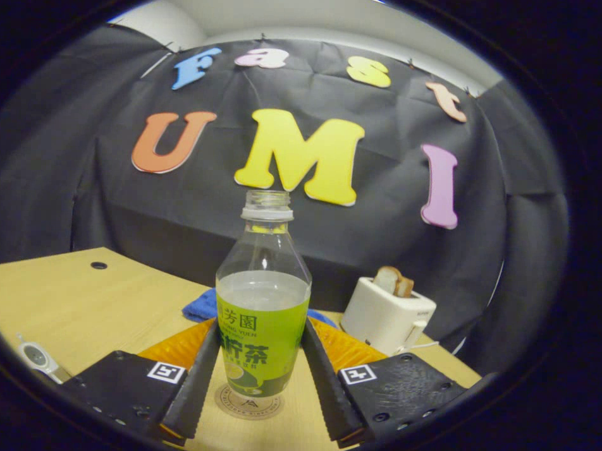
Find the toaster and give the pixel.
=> x=387, y=317
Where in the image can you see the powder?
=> I can't find the powder in this picture.
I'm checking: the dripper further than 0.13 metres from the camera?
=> I can't see the dripper here.
